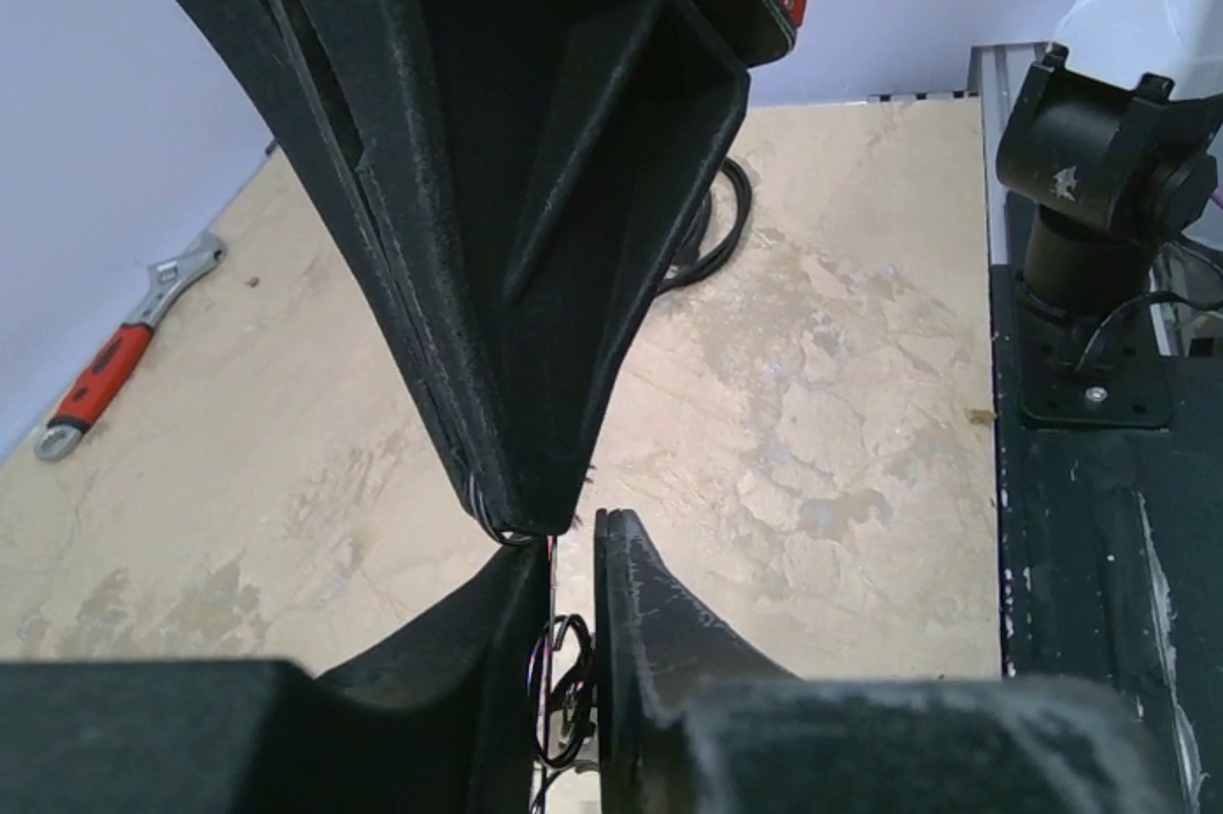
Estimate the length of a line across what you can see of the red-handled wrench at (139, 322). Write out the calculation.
True span ≈ 24.8 cm
Edges: (37, 454), (209, 233)
Span in pixels = √((209 - 37)² + (454 - 233)²) = 280 px
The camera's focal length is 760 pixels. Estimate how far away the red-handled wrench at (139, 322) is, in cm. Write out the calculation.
Depth = focal length × true span / span in pixels = 760 × 24.8 / 280 = 67.3 cm
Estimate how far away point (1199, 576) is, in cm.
33.3
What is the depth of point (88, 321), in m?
0.677
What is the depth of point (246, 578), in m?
0.459
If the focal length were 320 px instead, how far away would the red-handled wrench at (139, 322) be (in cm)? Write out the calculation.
Depth = focal length × true span / span in pixels = 320 × 24.8 / 280 = 28.3 cm
